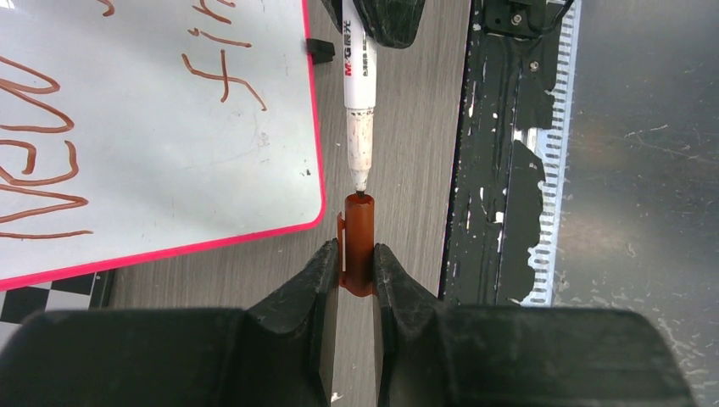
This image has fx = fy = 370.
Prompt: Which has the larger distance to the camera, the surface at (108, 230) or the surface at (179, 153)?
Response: The surface at (179, 153)

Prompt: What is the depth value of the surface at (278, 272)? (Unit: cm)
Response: 38 cm

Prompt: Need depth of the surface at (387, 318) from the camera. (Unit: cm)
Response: 7 cm

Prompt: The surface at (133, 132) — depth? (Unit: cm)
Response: 23 cm

